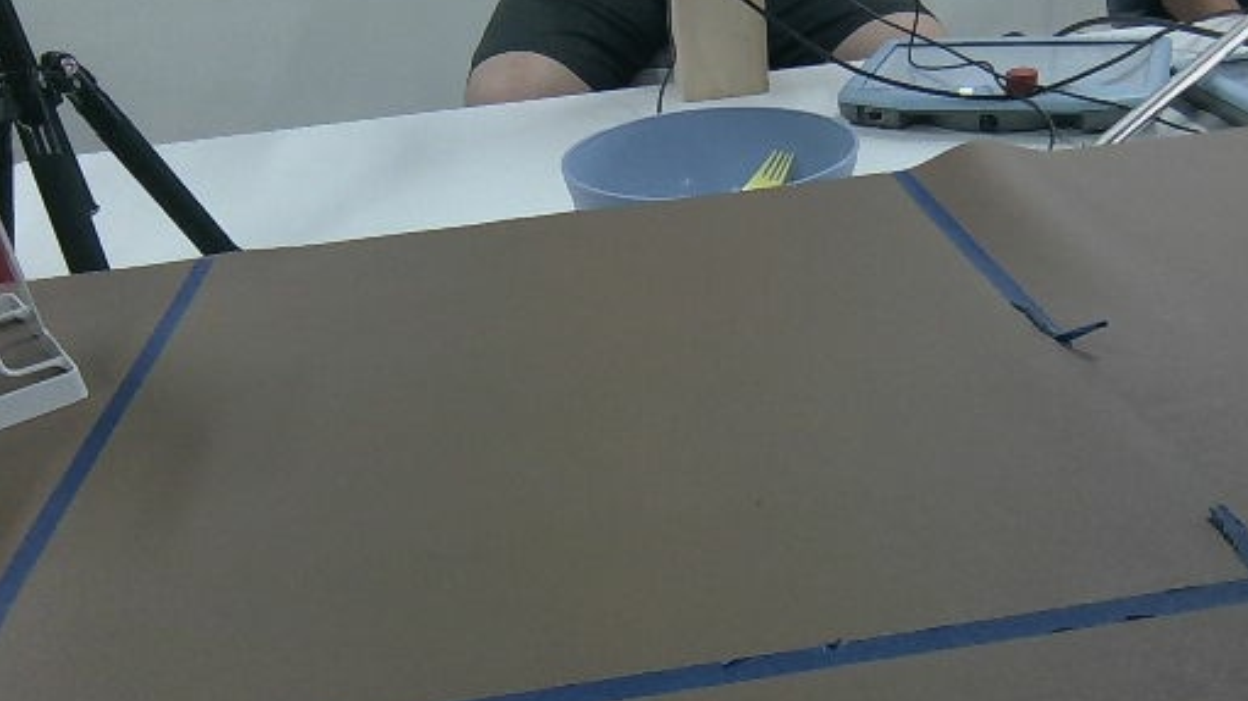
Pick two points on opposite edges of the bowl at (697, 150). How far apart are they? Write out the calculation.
Physical span ≈ 19.7 cm
Opposite edges: (562, 169), (853, 133)
Apparent span = √((853 − 562)² + (169 − 133)²) = 293 px
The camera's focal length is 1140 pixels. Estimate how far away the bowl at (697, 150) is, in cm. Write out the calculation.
Depth = focal length × physical span / apparent span = 1140 × 19.7 / 293 = 76.6 cm
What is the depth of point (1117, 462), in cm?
39.9
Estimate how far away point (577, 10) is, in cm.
136.1
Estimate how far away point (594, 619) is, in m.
0.351
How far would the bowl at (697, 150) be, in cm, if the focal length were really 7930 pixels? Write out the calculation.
Depth = focal length × physical span / apparent span = 7930 × 19.7 / 293 = 533.2 cm
